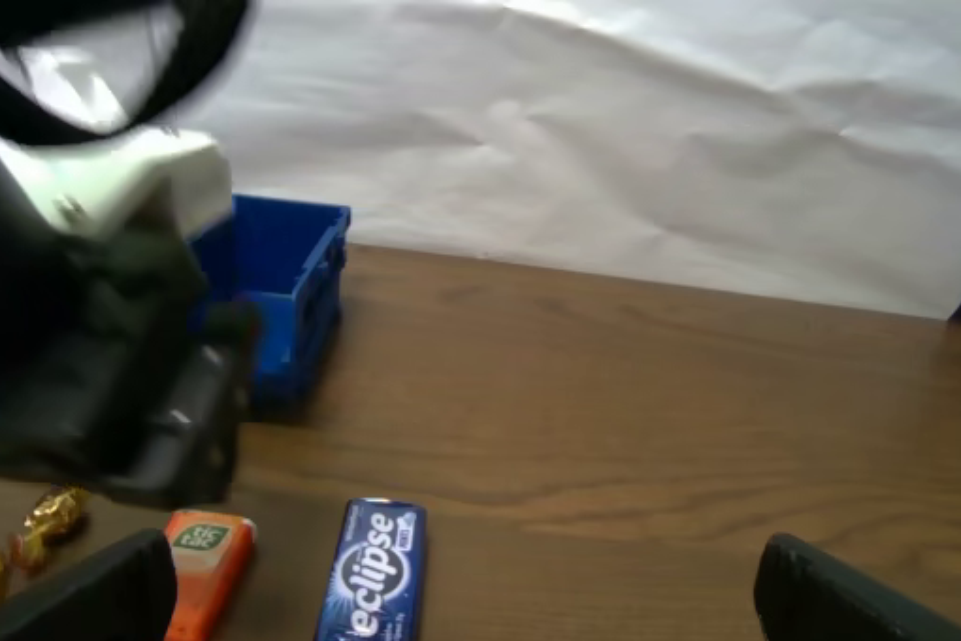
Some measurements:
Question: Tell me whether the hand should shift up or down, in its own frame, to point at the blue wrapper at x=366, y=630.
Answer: Down.

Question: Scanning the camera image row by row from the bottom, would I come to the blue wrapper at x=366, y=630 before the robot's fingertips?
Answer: Yes.

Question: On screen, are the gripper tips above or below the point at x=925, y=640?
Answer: Above.

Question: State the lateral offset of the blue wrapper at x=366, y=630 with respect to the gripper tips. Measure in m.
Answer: Left by 0.041 m.

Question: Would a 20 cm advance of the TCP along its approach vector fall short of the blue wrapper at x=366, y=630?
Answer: No.

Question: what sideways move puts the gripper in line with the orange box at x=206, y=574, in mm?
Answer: Left by 40 mm.

